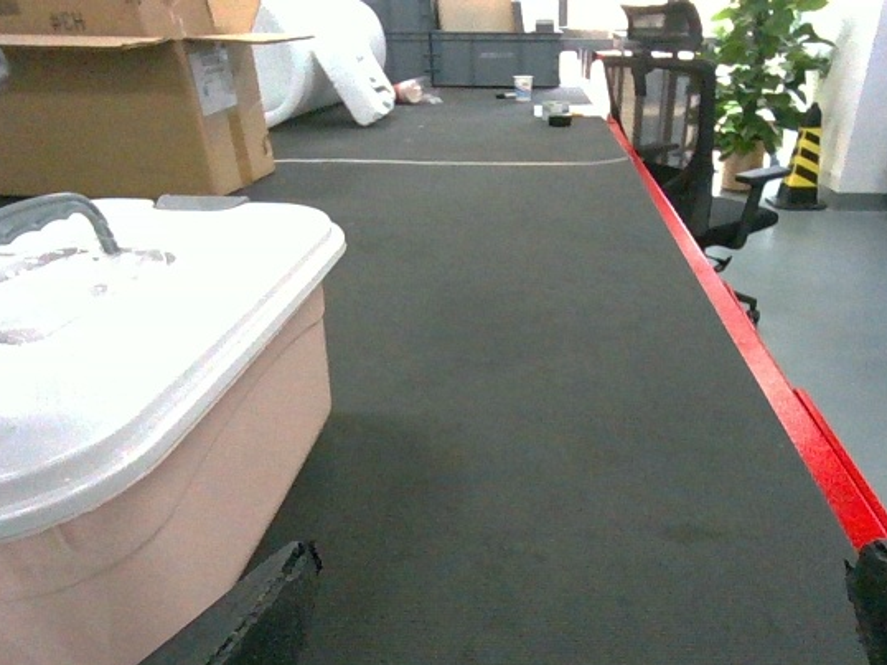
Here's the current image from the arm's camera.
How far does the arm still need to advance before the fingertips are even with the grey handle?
25.3 centimeters
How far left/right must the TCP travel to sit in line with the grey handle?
25.8 centimeters left
